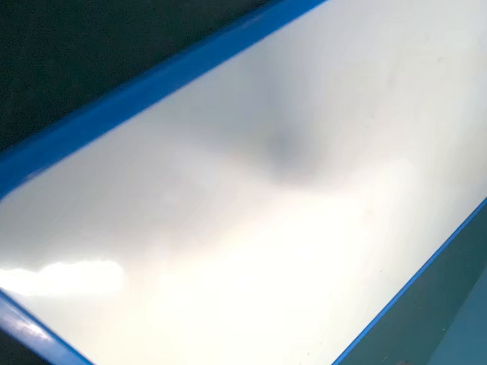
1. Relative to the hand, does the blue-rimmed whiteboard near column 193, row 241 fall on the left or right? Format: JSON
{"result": "left"}
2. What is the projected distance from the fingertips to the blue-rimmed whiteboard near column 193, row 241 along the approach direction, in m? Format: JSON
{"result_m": 0.019}
